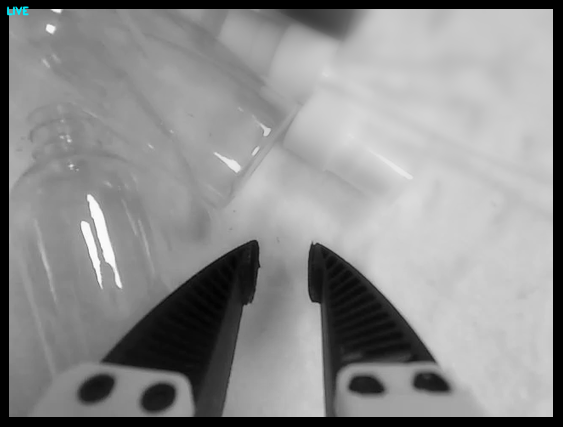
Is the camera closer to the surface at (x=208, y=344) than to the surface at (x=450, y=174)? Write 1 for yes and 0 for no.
1
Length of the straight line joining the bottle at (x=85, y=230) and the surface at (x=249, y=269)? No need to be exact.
The distance separating the bottle at (x=85, y=230) and the surface at (x=249, y=269) is roughly 71 millimeters.
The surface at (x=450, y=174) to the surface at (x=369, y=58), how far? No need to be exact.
From the surface at (x=450, y=174) to the surface at (x=369, y=58) it is 52 millimeters.
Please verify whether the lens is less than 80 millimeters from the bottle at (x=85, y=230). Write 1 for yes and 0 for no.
0
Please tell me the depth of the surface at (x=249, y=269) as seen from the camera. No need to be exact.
The surface at (x=249, y=269) is at a depth of 123 millimeters.
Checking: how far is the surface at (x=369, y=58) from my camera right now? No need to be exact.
The surface at (x=369, y=58) is at a depth of 143 millimeters.
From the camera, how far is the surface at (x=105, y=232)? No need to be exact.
The estimated depth of the surface at (x=105, y=232) from the camera is 147 millimeters.
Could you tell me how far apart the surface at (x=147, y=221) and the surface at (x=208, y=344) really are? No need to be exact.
The surface at (x=208, y=344) lies at a distance from the surface at (x=147, y=221) of about 72 millimeters.
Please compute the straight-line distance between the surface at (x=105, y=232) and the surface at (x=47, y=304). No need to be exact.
Between the surface at (x=105, y=232) and the surface at (x=47, y=304), the distance is 35 millimeters.
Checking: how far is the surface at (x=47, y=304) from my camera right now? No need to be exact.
The distance from the camera to the surface at (x=47, y=304) is 147 millimeters.
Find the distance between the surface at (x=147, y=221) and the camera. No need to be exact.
Along the camera's viewing axis, the surface at (x=147, y=221) is 145 millimeters out.
